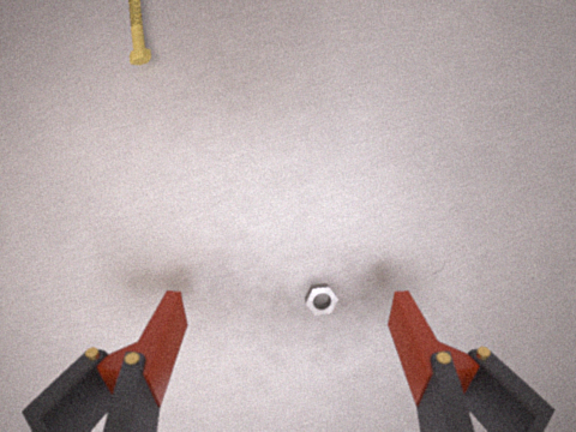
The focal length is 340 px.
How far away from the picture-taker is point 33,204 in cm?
14.1

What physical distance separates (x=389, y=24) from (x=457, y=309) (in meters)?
0.152

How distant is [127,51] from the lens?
0.137m

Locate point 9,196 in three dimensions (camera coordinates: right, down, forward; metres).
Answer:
(-0.151, -0.011, 0.139)

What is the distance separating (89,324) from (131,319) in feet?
0.087

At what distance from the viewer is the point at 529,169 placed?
0.513 ft

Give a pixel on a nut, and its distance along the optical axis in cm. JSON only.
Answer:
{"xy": [324, 306], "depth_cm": 15.3}

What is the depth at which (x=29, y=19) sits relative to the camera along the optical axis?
12.9cm

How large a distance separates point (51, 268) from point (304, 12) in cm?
18.0

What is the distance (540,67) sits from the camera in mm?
150

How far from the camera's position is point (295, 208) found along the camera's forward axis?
5.92 inches

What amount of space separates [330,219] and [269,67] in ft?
0.244

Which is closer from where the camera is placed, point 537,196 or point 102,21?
point 102,21

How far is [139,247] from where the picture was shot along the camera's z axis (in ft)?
0.484

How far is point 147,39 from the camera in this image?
13.7cm

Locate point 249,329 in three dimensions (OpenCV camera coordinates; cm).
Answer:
(-1.9, 5.4, 15.5)

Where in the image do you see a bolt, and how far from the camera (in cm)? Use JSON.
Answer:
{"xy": [138, 35], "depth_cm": 12.9}
